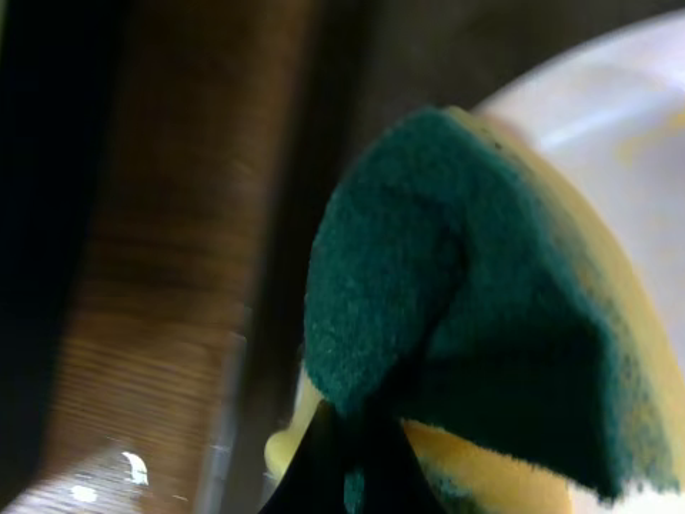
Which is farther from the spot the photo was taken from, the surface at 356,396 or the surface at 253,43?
the surface at 253,43
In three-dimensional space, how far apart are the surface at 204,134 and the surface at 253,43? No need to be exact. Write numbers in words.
one inch
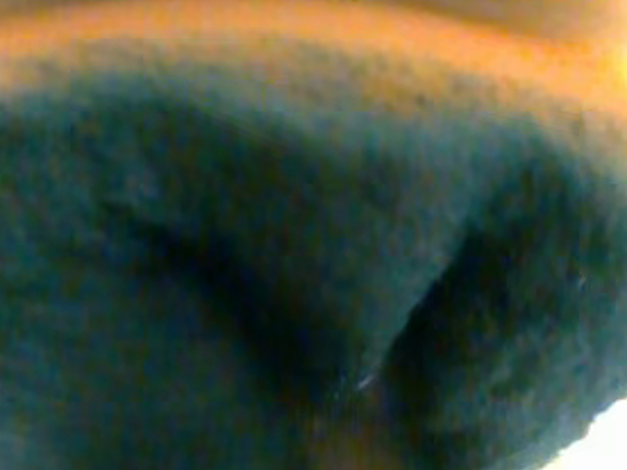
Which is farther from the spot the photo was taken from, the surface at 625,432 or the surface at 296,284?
the surface at 625,432
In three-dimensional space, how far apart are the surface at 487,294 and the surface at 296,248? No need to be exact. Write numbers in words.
one inch
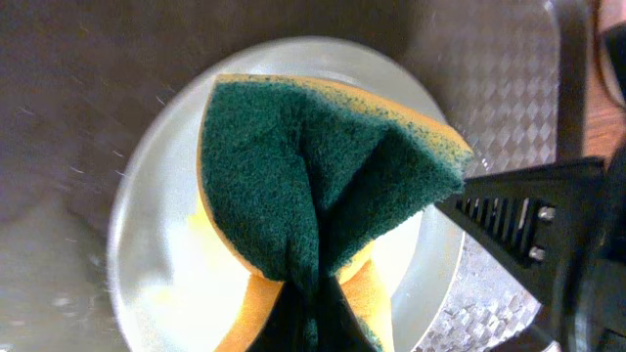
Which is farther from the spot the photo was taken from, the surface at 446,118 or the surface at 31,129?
the surface at 446,118
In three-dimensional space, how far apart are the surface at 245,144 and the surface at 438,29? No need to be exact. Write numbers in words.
seven inches
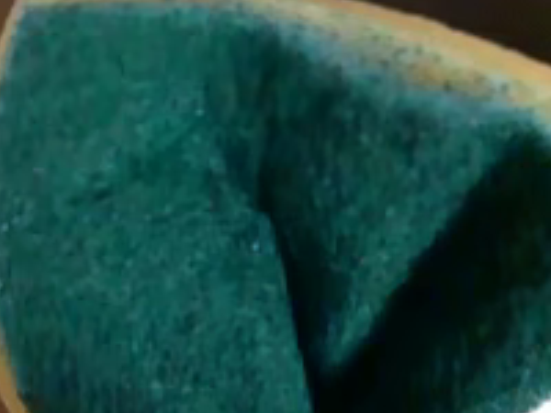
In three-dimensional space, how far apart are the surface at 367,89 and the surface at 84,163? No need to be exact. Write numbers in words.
one inch
